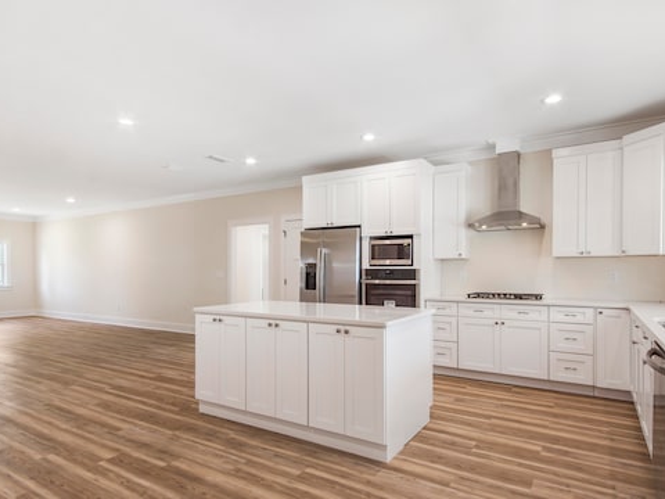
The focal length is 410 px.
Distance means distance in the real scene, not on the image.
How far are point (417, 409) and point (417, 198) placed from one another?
249 cm

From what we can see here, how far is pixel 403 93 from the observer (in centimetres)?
334

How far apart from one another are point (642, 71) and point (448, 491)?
3.15 metres

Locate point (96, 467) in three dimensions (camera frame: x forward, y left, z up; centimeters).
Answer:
(262, 149, -137)

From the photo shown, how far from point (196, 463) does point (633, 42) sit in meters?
3.85

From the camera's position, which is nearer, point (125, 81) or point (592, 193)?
point (125, 81)

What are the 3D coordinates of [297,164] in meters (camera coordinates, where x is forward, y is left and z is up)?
(5.71, 0.48, 1.18)

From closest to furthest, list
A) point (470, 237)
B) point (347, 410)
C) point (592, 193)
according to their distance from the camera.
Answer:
point (347, 410) < point (592, 193) < point (470, 237)

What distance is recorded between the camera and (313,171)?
6106 mm

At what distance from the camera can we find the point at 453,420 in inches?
131

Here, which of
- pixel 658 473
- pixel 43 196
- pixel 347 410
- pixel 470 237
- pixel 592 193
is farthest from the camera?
pixel 43 196

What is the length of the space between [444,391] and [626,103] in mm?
3087

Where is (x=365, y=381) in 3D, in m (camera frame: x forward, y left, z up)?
(2.71, -0.22, -0.87)

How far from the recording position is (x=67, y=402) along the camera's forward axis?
388 centimetres

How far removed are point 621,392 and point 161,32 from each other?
15.5 ft

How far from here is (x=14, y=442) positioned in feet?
9.88

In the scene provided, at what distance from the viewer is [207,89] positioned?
3.28 meters

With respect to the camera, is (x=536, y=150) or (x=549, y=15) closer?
(x=549, y=15)

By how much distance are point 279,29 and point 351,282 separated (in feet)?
10.8

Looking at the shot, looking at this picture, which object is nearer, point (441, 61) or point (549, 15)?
point (549, 15)

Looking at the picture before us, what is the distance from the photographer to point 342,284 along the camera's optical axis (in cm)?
528

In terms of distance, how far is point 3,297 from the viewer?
10407mm

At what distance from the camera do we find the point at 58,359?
5679 mm
